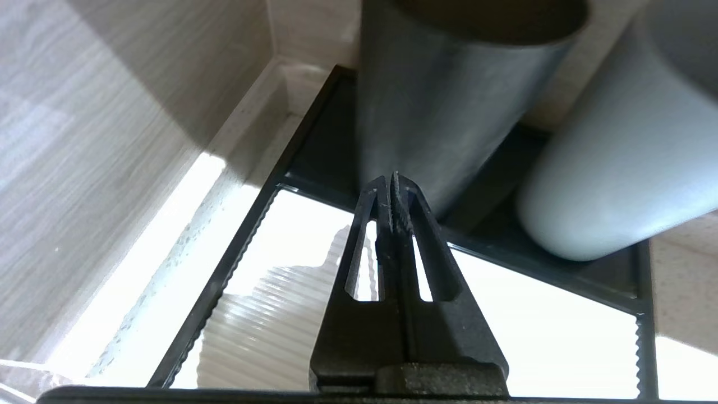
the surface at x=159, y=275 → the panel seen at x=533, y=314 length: 7.9 inches
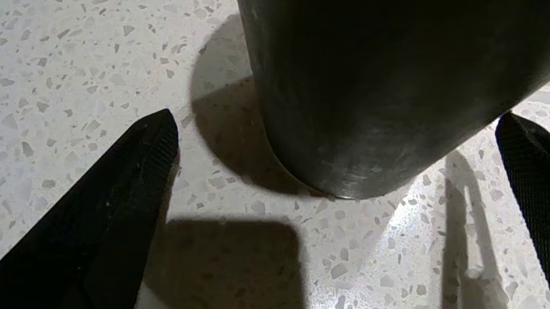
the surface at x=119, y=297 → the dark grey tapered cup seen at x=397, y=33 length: 2.6 inches
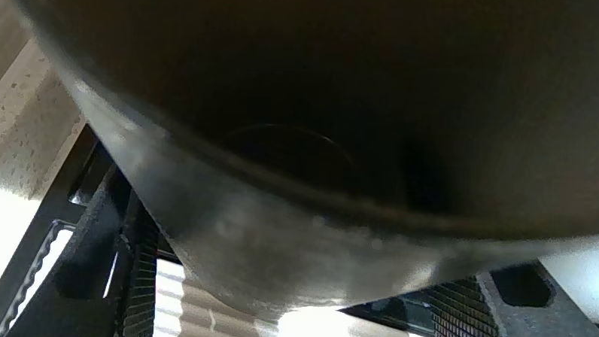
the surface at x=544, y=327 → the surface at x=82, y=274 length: 2.9 inches
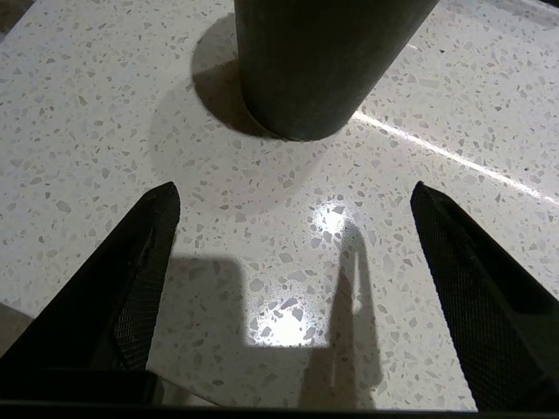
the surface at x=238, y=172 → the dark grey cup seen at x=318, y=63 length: 2.7 inches
